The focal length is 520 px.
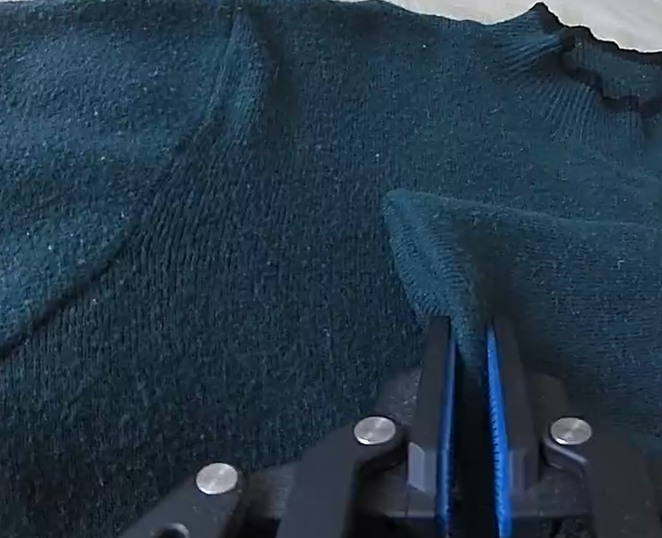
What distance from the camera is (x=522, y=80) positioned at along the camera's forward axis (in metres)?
0.199

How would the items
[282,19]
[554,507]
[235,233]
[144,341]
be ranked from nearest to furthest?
[554,507], [144,341], [235,233], [282,19]

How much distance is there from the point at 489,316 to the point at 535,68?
145 millimetres

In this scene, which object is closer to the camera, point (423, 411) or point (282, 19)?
point (423, 411)

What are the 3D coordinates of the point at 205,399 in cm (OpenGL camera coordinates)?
(-2.8, -2.8, -10.7)

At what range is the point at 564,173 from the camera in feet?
0.594

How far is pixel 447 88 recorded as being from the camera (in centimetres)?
18.2

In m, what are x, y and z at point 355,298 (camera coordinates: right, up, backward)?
(0.006, -0.007, -0.131)

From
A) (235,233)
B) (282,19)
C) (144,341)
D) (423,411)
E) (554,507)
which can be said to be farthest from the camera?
(282,19)

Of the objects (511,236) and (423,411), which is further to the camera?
(511,236)

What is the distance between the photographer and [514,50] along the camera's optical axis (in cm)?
20.4

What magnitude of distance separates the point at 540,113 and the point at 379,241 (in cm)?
10.6

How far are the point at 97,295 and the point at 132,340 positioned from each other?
0.013 m

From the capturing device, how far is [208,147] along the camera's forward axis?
5.33 inches

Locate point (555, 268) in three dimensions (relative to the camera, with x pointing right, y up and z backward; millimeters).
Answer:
(63, -1, -137)

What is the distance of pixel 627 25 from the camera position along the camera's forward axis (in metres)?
0.301

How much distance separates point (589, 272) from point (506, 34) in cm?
12.8

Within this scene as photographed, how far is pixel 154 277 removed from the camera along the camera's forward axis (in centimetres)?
11.5

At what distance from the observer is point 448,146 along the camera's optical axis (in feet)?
0.557

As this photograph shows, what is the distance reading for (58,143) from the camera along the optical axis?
0.388 feet

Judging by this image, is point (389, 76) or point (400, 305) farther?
point (389, 76)

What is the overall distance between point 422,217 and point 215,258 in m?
0.056

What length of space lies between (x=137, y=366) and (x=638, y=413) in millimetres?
127
